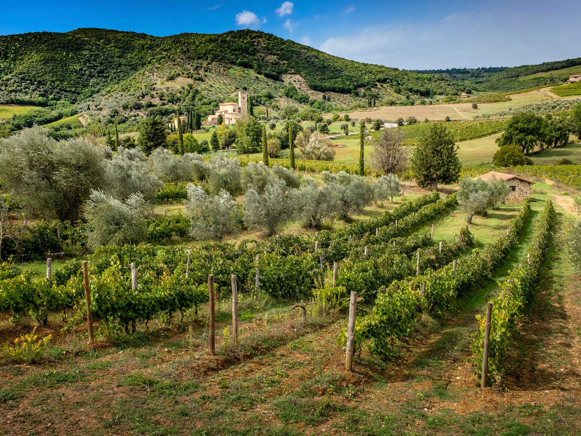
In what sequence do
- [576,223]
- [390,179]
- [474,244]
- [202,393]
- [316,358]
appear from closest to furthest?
[202,393] < [316,358] < [576,223] < [474,244] < [390,179]

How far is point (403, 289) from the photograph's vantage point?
12.2 metres

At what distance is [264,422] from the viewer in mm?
6097

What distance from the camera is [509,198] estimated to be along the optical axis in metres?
39.4

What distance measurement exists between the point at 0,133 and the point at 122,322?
208 ft

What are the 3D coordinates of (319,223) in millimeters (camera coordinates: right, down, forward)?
(2327, 442, 29737)

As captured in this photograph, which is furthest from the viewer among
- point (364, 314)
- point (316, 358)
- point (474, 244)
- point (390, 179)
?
point (390, 179)

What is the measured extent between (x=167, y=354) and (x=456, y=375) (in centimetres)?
684

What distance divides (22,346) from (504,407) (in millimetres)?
9841

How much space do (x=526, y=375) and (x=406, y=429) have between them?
16.1ft

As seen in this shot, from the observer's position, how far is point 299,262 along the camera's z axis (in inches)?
632

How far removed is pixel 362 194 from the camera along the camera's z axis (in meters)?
32.3

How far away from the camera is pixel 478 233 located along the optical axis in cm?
2764

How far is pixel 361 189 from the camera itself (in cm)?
3243

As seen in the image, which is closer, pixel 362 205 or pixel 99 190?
pixel 99 190

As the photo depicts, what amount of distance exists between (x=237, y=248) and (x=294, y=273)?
19.3ft

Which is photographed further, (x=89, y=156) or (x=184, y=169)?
(x=184, y=169)

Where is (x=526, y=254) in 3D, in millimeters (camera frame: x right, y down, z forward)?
(14776, 2292, 22848)

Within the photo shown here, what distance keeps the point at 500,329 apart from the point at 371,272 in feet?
20.3

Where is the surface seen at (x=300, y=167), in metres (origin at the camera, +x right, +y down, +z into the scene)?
(1.56, -7.47, 55.04)

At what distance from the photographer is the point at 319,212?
2899cm

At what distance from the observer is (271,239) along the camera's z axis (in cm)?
2004

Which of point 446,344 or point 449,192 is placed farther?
point 449,192
